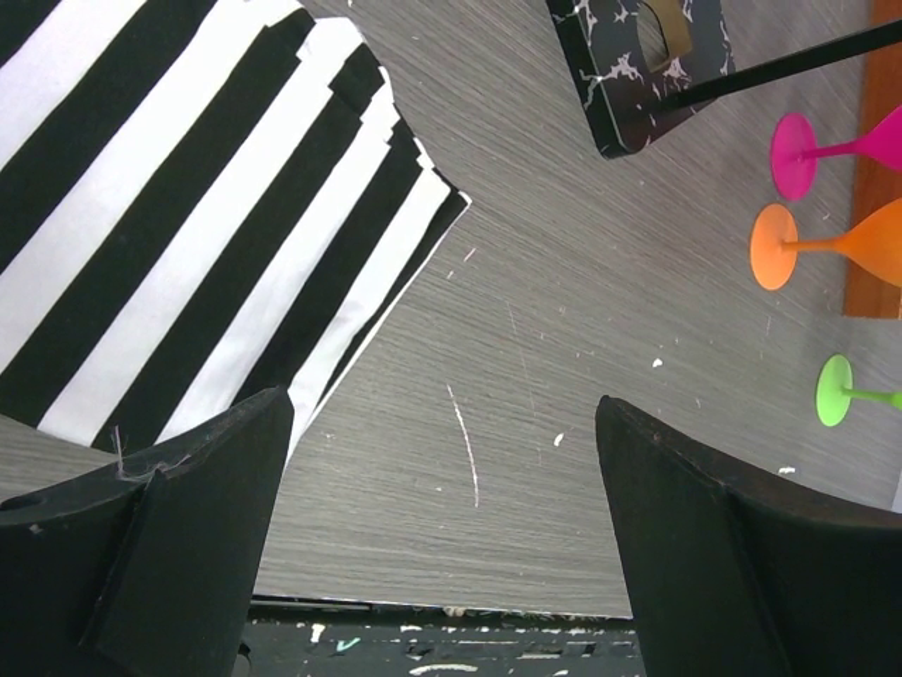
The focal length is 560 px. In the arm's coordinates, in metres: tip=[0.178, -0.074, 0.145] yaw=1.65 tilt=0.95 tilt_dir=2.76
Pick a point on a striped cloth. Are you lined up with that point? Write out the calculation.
Striped cloth: at (223, 200)
Going straight down, the gripper lands at: (305, 361)
Gap right in the picture: about -0.034 m
Gap up in the picture: about 0.070 m
Picture right, in the arm's axes = (cos(yaw), sin(yaw)) = (cos(1.65), sin(1.65)) = (-0.079, 0.997)
Picture up, in the arm's axes = (-sin(yaw), cos(yaw)) = (-0.997, -0.079)
Move = gap right * picture right + gap up * picture up = -0.034 * (-0.079, 0.997) + 0.070 * (-0.997, -0.079) = (-0.067, -0.039) m
Goal = tip + move = (0.178, -0.074) + (-0.067, -0.039) = (0.111, -0.113) m
Distance to move = sqrt((-0.067)^2 + (-0.039)^2) = 0.078 m
Lined up (within 0.02 m)? 0.078 >= 0.02, so no
